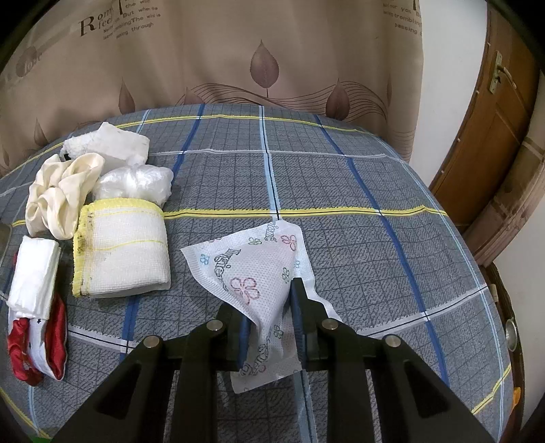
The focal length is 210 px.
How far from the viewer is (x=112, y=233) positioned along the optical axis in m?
0.11

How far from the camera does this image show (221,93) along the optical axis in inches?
12.47

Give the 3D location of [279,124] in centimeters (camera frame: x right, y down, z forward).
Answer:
(1.2, -16.9, 30.3)

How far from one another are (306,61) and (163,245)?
37.3cm

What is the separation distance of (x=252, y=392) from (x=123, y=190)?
0.17 meters

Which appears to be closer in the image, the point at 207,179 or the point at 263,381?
the point at 263,381

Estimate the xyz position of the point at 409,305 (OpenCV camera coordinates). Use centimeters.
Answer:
(10.3, 5.5, 12.5)

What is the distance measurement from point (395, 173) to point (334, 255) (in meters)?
0.18

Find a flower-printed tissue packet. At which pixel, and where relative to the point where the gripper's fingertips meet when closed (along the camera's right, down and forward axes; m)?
[252, 273], offset (-0.011, -0.016, -0.025)

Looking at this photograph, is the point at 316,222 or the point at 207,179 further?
the point at 207,179

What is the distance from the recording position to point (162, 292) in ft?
0.39

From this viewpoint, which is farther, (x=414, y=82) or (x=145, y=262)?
(x=414, y=82)

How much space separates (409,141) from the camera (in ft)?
0.99

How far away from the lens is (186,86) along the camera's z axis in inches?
11.39

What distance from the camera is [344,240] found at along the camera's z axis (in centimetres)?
16.2

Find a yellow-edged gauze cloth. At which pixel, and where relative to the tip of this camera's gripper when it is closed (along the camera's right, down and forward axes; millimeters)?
(122, 249), offset (-94, -25, -22)

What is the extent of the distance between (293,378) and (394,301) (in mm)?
89

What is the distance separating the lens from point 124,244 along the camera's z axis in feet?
0.36

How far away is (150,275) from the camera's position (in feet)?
0.35
